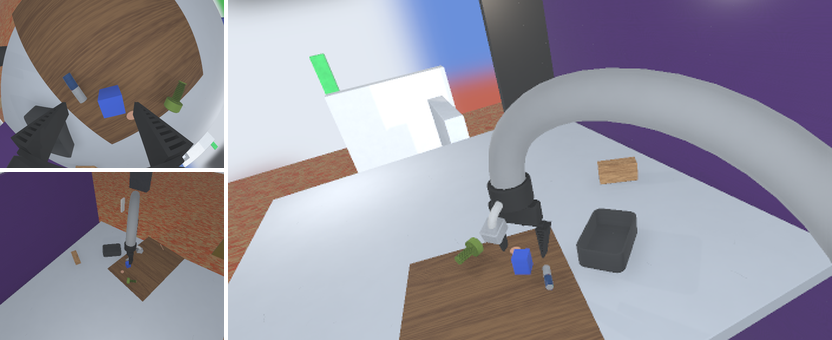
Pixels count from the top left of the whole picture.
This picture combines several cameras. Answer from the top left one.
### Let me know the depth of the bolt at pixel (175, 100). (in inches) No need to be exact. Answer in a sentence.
In this image, the depth of the bolt at pixel (175, 100) is roughly 5 in.

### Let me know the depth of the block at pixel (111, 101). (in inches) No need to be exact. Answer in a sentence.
In this image, the depth of the block at pixel (111, 101) is roughly 4 in.

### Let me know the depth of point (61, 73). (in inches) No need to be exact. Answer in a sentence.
In this image, the depth of point (61, 73) is roughly 5 in.

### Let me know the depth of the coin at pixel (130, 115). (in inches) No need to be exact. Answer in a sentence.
In this image, the depth of the coin at pixel (130, 115) is roughly 6 in.

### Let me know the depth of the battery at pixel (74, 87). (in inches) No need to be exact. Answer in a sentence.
In this image, the depth of the battery at pixel (74, 87) is roughly 5 in.

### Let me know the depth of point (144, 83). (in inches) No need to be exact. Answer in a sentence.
In this image, the depth of point (144, 83) is roughly 6 in.

